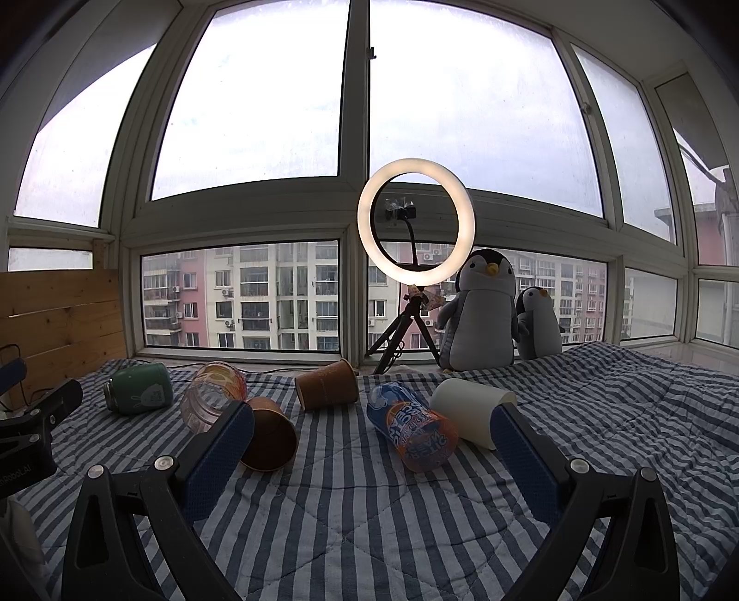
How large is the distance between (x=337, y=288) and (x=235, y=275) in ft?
0.95

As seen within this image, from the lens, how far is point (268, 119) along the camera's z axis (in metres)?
0.62

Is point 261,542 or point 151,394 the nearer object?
point 261,542

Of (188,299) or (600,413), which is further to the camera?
(188,299)

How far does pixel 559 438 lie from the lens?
296mm

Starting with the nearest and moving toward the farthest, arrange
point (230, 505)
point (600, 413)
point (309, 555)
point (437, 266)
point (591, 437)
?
point (309, 555) → point (230, 505) → point (591, 437) → point (600, 413) → point (437, 266)

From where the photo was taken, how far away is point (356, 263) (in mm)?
671

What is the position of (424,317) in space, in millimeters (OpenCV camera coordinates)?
(131, -7, 677)

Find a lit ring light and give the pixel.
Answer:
(416, 221)

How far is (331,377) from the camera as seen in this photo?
428 millimetres

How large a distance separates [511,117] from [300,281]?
86.3 centimetres

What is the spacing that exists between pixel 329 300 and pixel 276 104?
601 mm

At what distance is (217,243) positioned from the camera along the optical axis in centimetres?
66.8

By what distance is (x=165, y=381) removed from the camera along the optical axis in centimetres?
37.2

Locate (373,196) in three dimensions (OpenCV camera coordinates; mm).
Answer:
(7, -261, 562)

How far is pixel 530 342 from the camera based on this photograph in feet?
2.11

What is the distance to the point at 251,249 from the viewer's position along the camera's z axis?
706 millimetres

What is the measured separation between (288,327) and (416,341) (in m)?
0.34
